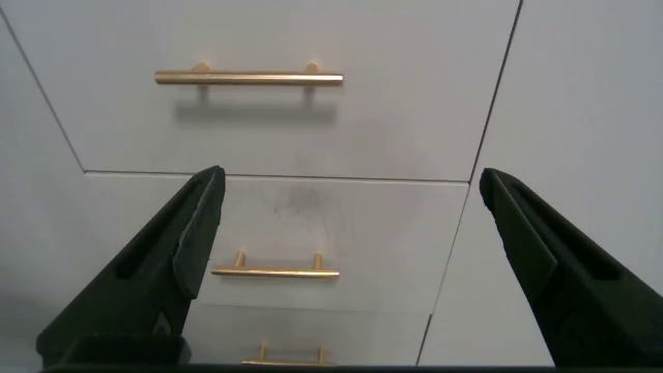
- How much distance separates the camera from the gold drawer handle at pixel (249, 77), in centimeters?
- 28.3 centimeters
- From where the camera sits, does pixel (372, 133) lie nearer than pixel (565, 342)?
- nope
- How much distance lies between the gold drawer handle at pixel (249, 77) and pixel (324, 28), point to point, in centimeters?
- 7.5 centimeters
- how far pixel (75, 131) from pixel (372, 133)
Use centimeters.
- 30.0 centimeters
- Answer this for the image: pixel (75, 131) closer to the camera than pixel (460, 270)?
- yep
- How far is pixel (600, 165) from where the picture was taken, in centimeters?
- 36.9 centimeters
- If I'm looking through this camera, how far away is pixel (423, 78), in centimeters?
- 31.0 centimeters
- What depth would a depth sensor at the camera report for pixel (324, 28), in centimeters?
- 28.2 centimeters
